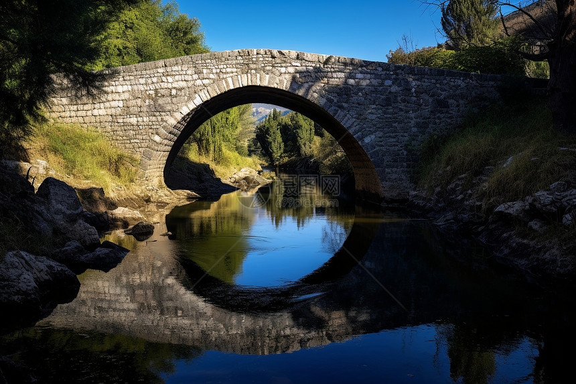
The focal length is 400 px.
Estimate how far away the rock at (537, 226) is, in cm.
542.2
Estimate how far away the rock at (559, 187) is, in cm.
553.5
